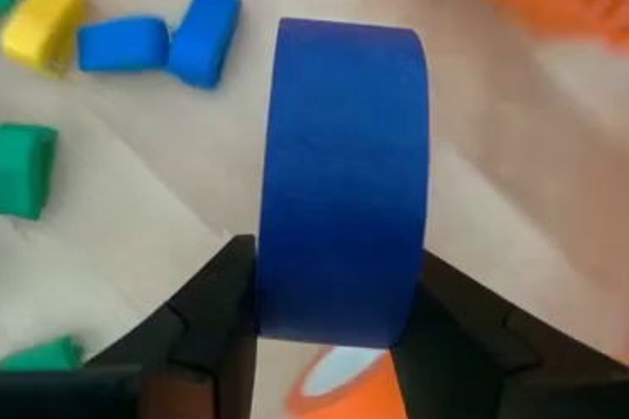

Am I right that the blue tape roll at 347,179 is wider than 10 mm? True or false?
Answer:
True.
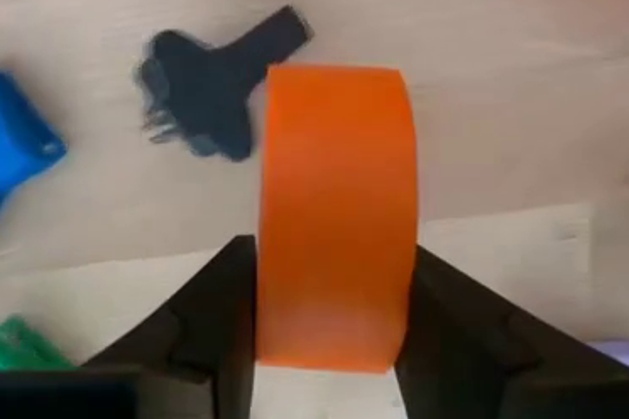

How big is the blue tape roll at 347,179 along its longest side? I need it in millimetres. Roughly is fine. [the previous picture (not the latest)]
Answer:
54 mm.
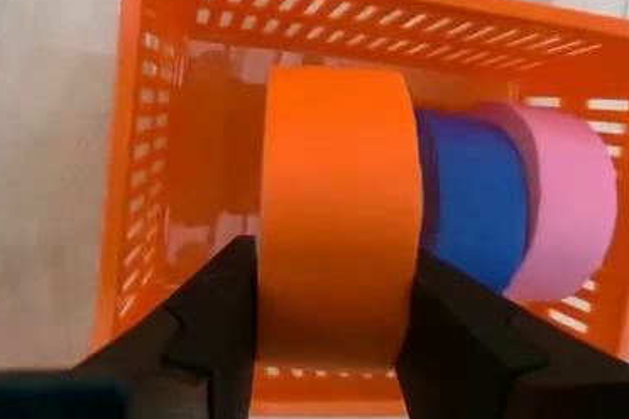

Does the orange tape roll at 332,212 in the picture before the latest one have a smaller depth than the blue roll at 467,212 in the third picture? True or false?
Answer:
True.
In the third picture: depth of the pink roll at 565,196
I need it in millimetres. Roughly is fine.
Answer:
142 mm.
